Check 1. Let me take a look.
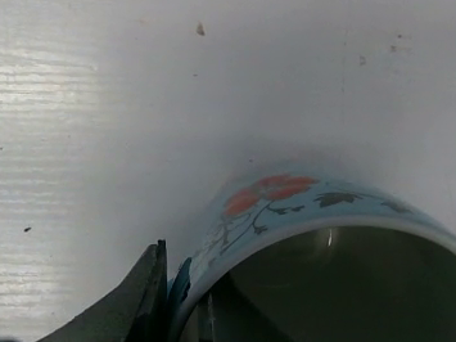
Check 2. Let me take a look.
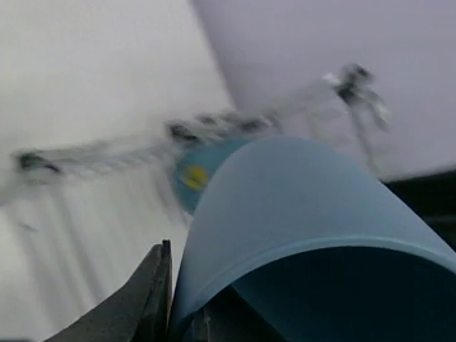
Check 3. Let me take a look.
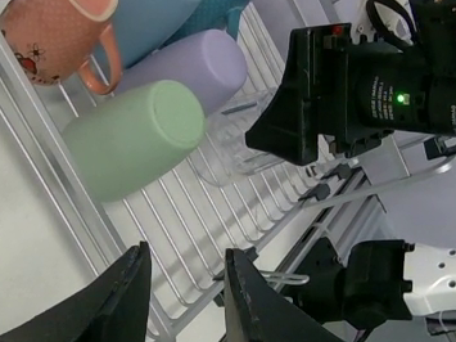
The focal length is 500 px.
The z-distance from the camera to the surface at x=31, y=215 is 41.4 cm.
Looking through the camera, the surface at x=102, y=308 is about 9.3 cm away.
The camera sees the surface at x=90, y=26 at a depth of 35.0 cm.
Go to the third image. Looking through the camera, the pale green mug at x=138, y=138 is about 34.4 cm away.
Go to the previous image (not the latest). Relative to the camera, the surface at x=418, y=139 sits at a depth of 75.4 cm.
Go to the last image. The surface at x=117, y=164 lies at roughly 36.1 cm from the camera.
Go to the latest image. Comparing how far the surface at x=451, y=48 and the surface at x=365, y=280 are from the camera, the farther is the surface at x=365, y=280.
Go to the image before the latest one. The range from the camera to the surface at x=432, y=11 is 70.8 cm.
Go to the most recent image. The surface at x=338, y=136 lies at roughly 38.0 cm from the camera.
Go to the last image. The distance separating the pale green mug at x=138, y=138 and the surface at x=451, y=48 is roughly 20.0 cm.
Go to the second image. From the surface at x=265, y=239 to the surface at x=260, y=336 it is 2.3 cm.
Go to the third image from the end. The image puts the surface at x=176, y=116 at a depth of 20.1 cm.
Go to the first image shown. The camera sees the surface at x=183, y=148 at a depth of 20.4 cm.
